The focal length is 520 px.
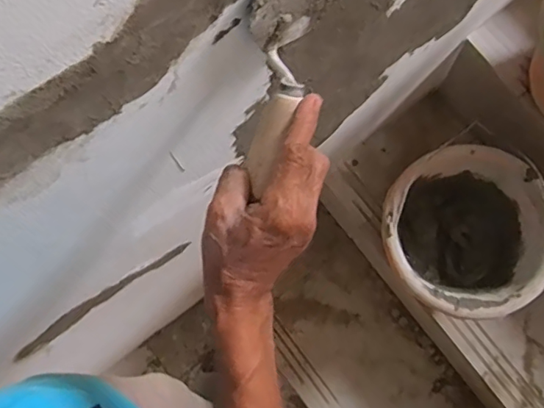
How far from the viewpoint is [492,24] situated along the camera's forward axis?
774 millimetres

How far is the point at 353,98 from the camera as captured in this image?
678 millimetres

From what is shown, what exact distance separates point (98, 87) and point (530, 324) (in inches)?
31.65

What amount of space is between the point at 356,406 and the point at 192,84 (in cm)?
80.8

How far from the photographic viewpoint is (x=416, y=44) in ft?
2.123

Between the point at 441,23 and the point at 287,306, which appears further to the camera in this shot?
the point at 287,306

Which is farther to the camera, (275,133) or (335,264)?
(335,264)

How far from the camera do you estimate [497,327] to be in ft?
2.783

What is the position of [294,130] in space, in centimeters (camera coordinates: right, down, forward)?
(1.6, -5.2, 36.3)

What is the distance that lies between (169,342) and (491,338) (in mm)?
706

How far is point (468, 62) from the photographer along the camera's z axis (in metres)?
0.790

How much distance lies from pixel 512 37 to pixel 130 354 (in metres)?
1.010

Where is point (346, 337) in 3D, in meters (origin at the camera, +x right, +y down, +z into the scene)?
(0.149, 0.267, 1.024)

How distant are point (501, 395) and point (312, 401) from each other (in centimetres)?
35.3

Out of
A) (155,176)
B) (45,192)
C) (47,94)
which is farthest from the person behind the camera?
(155,176)

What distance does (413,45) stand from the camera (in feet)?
2.113

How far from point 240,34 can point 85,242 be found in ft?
0.868

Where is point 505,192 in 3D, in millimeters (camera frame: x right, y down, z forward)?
(358, -18, 778)

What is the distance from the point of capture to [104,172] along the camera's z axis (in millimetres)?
406

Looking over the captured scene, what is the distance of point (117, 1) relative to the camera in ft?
0.867

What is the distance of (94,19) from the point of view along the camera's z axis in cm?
26.5

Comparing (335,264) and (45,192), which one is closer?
(45,192)

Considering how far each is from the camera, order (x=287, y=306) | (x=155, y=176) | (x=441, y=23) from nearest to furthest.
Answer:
1. (x=155, y=176)
2. (x=441, y=23)
3. (x=287, y=306)
